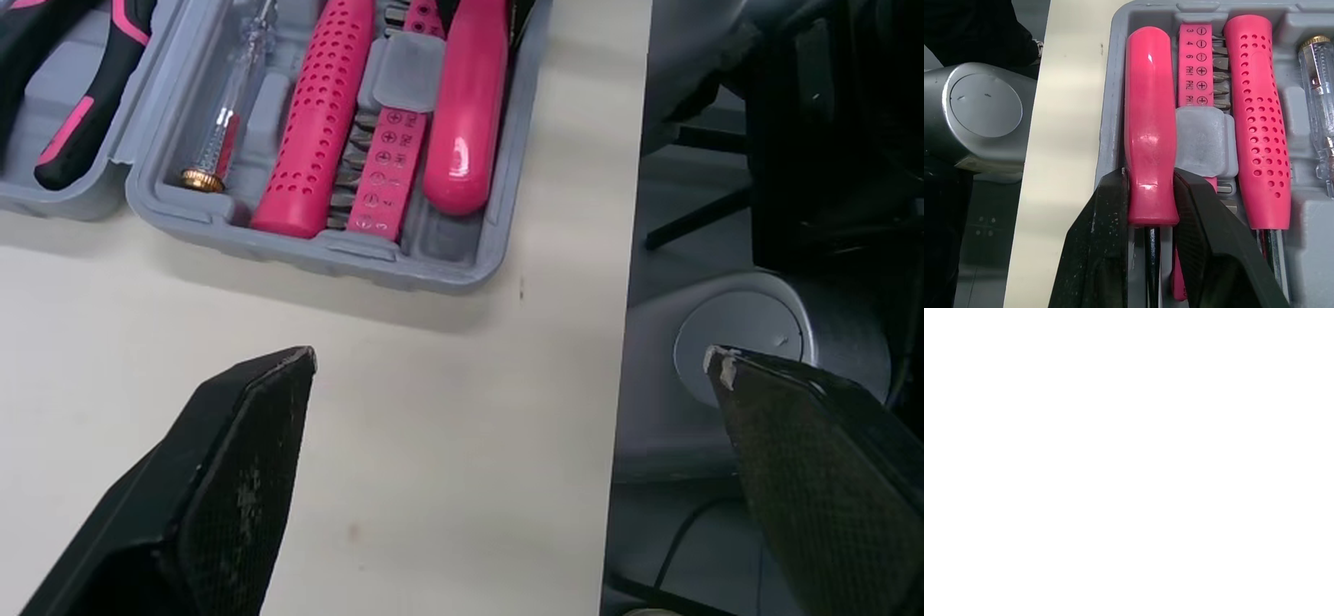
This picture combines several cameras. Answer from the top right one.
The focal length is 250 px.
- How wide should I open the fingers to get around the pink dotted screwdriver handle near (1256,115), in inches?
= 0.8
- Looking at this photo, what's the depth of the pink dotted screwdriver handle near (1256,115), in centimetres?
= 10.7
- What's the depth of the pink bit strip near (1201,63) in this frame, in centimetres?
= 11.6
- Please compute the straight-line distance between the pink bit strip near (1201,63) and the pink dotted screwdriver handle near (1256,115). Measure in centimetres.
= 3.5
